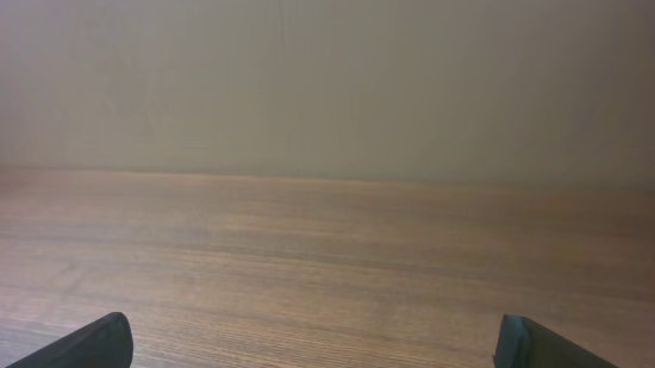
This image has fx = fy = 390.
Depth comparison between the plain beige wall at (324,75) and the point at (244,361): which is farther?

the plain beige wall at (324,75)

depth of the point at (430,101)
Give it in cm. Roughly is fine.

58 cm

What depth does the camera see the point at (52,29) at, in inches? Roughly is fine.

26 in

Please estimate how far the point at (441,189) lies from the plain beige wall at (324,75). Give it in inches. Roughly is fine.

10 in

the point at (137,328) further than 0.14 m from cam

yep

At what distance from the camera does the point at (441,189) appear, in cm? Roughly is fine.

59 cm

